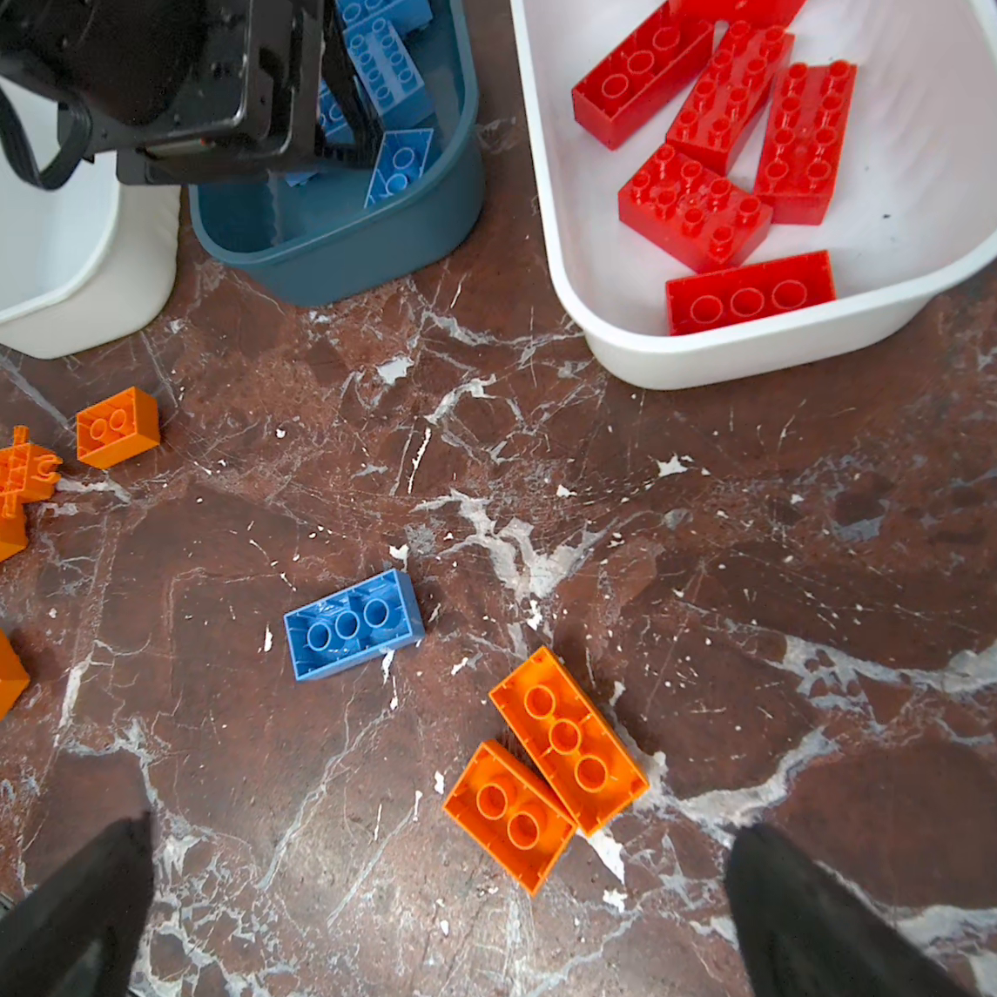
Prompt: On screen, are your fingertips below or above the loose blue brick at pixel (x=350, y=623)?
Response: below

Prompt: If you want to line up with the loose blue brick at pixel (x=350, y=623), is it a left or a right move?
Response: left

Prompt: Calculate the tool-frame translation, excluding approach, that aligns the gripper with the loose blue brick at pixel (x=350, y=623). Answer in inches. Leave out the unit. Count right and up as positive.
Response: [-1.5, -3.6]

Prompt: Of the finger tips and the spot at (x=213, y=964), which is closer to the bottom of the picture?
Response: the spot at (x=213, y=964)

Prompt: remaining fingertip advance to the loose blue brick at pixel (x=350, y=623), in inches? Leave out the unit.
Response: 7.0

